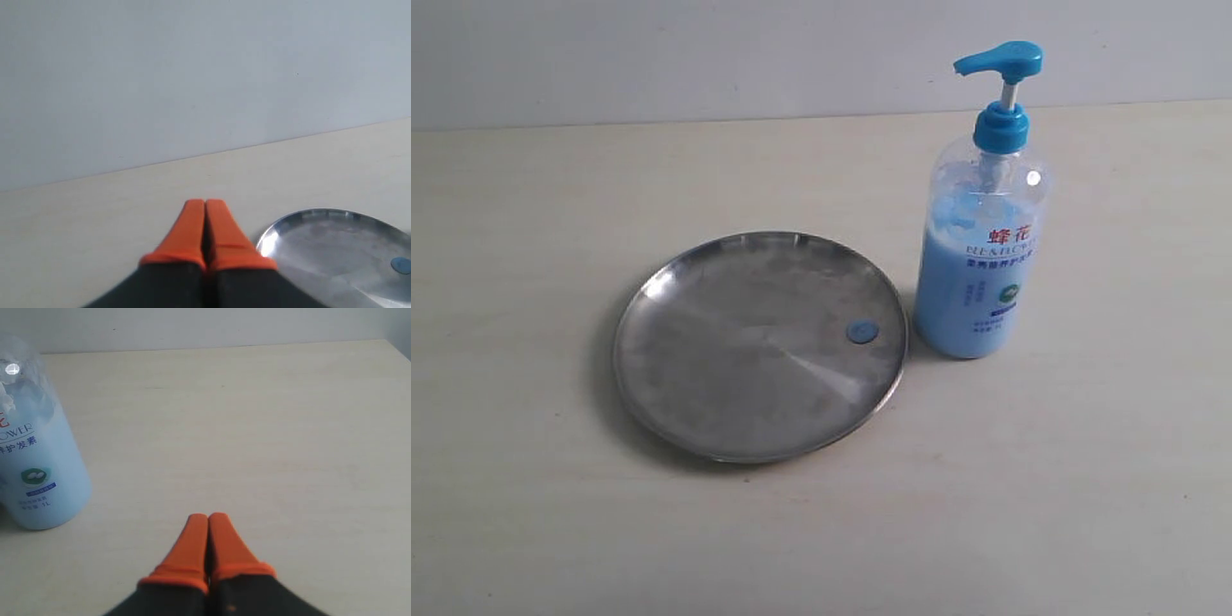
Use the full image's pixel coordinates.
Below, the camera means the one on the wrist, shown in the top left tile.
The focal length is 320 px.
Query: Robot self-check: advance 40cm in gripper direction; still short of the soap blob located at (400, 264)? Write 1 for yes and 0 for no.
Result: 0
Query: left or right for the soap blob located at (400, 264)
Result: Right
